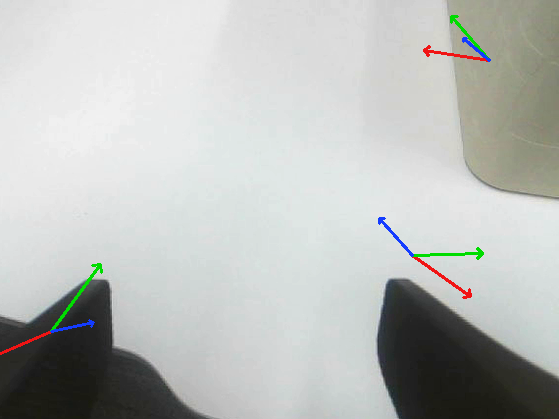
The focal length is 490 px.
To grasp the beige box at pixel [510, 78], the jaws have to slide right.
